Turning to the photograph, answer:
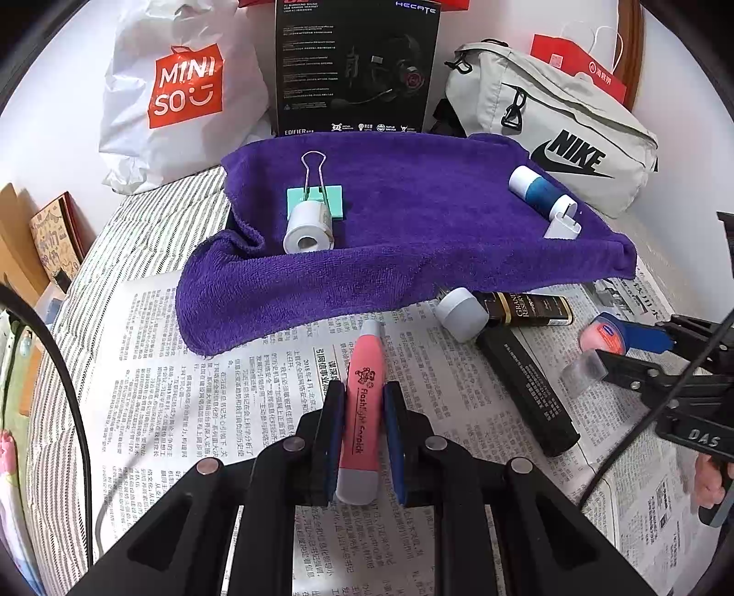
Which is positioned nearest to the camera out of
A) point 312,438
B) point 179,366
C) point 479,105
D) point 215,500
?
point 215,500

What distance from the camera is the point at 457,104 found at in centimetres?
32.9

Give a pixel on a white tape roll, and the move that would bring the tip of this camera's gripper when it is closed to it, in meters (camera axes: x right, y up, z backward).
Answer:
[308,227], offset (-0.031, 0.086, -0.021)

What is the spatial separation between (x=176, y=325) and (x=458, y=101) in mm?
465

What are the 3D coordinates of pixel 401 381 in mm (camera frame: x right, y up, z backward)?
(19, -31, -134)

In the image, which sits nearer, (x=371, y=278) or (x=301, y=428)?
(x=301, y=428)

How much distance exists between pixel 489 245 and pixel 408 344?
0.238 ft

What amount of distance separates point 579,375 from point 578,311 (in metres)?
0.076

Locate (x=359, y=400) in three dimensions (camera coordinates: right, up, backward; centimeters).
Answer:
(-0.1, -3.4, -11.4)

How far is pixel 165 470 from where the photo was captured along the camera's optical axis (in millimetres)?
94

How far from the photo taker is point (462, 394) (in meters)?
0.130

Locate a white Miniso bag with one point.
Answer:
(179, 96)

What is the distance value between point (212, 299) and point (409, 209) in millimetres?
166

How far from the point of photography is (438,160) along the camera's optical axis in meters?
0.280

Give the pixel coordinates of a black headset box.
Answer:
[358,69]

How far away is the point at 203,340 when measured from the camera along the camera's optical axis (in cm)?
12.9

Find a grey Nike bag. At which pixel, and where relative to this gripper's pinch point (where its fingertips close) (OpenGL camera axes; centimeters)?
(564, 138), offset (27.7, 28.2, -11.9)

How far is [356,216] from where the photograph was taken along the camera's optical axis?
0.204 meters

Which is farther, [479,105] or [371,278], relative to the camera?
[479,105]

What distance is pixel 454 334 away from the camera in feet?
0.468

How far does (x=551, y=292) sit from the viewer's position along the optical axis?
0.582 ft

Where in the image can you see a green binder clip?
(317, 197)

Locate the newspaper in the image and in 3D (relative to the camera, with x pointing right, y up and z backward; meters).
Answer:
[184, 404], at (-0.089, -0.043, -0.116)
